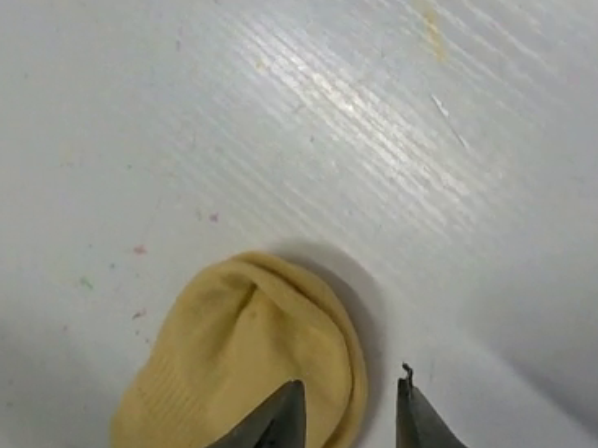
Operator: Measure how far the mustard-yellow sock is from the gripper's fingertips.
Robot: 67 millimeters
